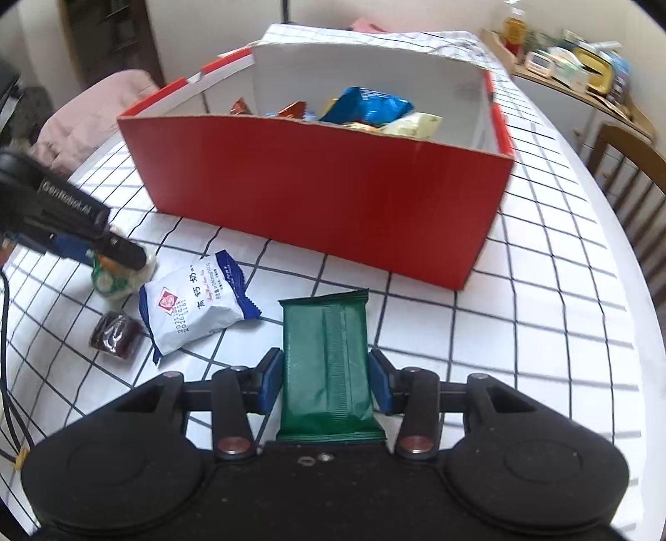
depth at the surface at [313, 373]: 13.8 centimetres.
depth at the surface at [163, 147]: 18.9 centimetres.
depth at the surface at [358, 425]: 12.3 centimetres.
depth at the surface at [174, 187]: 22.7 centimetres.
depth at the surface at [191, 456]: 5.0 centimetres.
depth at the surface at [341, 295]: 16.2 centimetres.
